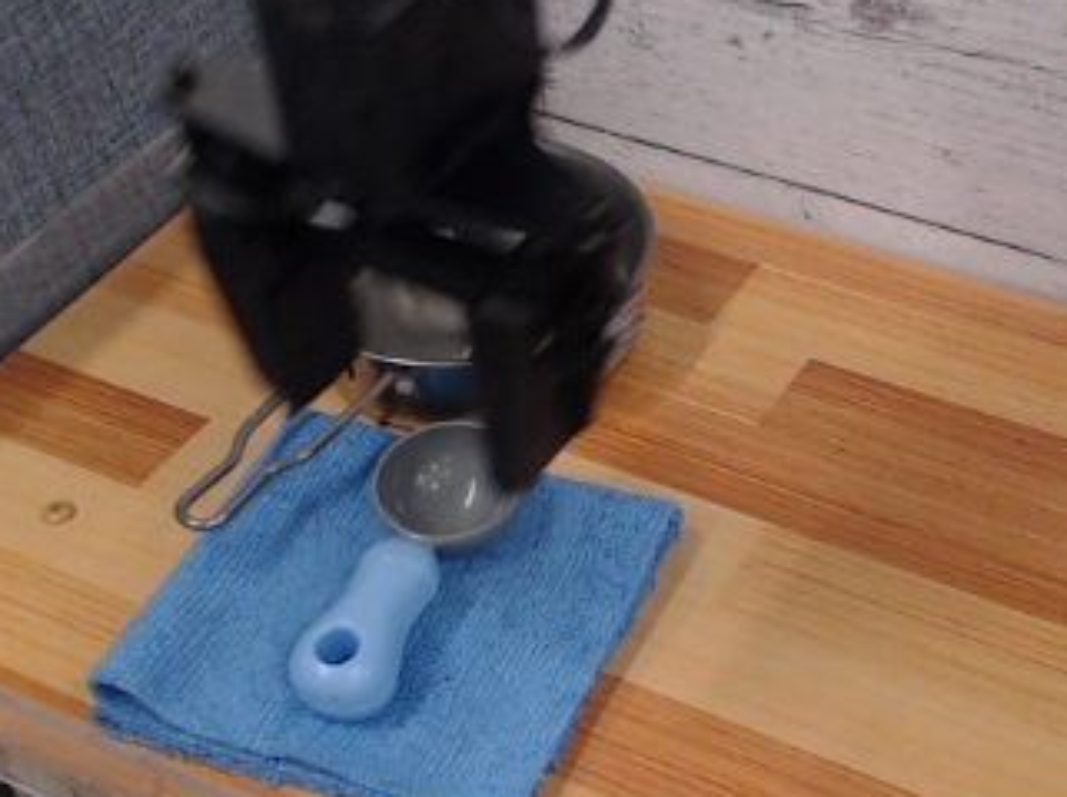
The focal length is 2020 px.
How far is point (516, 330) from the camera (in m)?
0.358
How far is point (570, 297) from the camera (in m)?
0.363
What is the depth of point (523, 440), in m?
0.381
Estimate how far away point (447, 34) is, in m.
0.349
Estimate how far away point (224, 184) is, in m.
0.383
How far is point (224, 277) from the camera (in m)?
0.394
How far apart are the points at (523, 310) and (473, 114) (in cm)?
3.9
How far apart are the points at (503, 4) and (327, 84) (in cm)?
3.7
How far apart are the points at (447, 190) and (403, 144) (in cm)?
1.2
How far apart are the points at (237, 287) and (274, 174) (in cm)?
2.3
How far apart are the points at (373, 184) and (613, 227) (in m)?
0.045
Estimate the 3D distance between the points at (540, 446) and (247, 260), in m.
0.067
